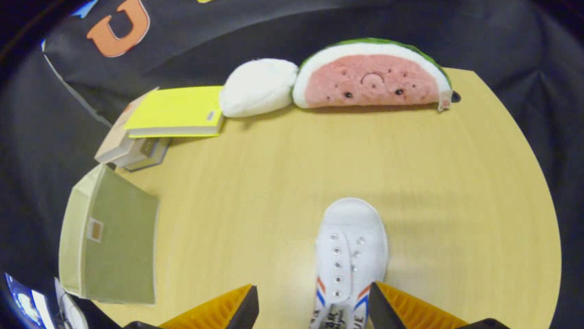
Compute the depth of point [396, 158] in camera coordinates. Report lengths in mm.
313 mm
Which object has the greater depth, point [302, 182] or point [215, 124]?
point [215, 124]
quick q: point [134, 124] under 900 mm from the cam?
yes
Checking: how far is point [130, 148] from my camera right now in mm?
460 mm
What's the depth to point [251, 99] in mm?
407 mm
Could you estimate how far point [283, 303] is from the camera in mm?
229 mm
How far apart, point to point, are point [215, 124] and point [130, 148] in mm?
250 mm
